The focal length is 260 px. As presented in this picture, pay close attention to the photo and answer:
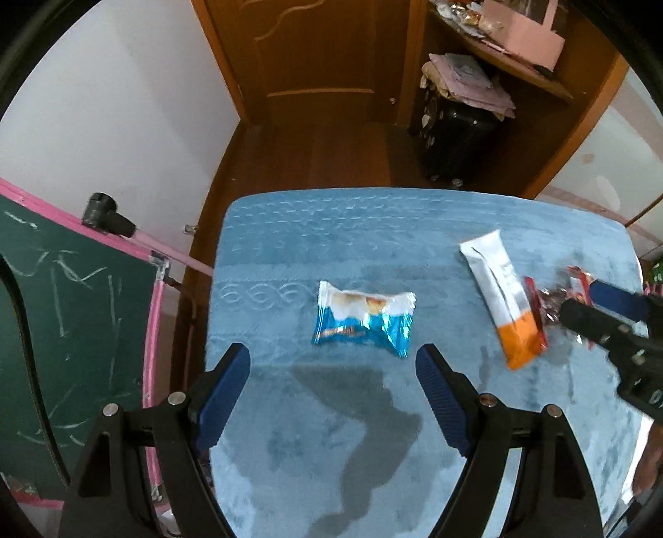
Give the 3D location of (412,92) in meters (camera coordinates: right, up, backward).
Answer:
(0.399, 0.906, -0.934)

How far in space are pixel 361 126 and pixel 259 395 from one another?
1.354m

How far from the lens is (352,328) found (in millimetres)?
192

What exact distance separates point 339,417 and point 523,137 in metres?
0.965

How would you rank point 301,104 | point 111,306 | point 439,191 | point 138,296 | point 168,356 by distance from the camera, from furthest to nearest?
1. point 301,104
2. point 168,356
3. point 138,296
4. point 111,306
5. point 439,191

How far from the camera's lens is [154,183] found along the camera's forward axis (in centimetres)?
66.9

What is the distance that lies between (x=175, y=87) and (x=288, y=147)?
25.94 inches

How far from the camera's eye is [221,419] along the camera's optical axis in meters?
0.076

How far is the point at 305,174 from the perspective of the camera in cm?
109.3

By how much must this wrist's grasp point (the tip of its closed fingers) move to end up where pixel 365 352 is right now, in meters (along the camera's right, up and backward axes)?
(0.030, -0.025, -0.074)

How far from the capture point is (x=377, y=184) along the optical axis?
3.466ft

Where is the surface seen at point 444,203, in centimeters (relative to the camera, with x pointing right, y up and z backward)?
(12.0, 8.1, -23.9)

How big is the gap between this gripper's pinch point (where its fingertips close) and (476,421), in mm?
84

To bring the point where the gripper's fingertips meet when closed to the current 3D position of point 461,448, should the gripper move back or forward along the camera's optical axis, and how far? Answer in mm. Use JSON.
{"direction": "back", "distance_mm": 71}

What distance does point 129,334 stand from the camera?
0.327 m

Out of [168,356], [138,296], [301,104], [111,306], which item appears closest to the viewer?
[111,306]

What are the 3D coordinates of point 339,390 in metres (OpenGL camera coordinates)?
(0.009, -0.091, -0.197)

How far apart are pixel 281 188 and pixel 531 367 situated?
110.7 cm

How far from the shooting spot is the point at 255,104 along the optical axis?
1088mm

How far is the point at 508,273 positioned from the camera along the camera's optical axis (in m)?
0.193

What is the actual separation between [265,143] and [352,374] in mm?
1304

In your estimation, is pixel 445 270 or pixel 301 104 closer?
pixel 445 270

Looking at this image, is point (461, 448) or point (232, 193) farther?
point (232, 193)

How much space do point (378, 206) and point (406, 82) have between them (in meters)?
1.113

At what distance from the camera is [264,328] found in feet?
0.711

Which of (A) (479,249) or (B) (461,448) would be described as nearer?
(B) (461,448)

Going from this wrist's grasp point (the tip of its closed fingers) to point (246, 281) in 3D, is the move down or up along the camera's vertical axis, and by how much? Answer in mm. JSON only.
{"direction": "up", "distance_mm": 34}
